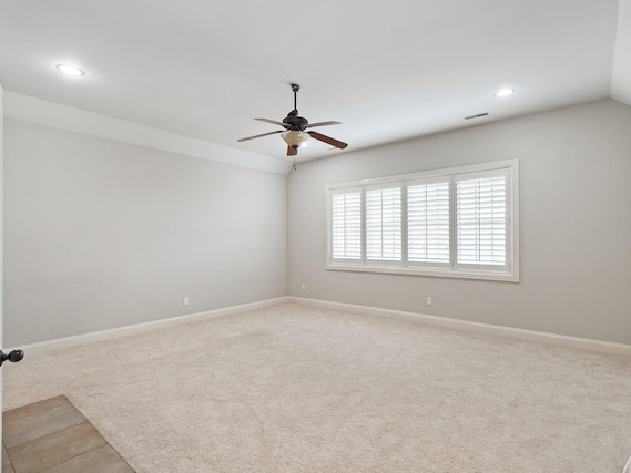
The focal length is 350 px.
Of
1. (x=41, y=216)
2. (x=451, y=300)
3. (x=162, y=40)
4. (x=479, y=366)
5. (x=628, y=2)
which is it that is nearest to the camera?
(x=628, y=2)

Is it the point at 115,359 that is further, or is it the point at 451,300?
the point at 451,300

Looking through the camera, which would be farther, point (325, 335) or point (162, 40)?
point (325, 335)

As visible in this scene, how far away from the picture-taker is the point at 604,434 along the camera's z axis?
2.32 metres

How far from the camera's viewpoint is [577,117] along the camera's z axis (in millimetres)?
4142

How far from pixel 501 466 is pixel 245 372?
2.36 metres

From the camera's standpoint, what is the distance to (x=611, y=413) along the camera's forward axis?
2589 mm

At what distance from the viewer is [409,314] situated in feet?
18.4

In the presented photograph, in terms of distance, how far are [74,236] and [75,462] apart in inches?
127

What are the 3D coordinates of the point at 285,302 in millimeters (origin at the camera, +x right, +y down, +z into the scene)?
(-615, 1384, 7300)

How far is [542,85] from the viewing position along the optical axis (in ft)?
12.0

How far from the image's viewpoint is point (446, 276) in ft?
17.1

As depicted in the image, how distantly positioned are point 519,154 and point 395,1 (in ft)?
10.2

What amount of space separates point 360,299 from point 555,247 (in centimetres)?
311

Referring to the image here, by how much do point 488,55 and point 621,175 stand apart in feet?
7.47

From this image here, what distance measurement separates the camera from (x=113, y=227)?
4949 millimetres

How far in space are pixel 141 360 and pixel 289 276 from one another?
12.5ft

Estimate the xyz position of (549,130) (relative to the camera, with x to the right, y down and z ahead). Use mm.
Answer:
(2964, -1347, 4340)

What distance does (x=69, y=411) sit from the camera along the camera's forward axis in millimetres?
2801

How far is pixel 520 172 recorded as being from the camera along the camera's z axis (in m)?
4.56

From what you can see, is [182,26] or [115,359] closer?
[182,26]

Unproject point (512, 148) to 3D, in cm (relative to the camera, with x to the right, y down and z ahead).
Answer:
(266, -118, 463)

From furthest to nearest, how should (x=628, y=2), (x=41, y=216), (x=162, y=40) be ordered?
1. (x=41, y=216)
2. (x=162, y=40)
3. (x=628, y=2)
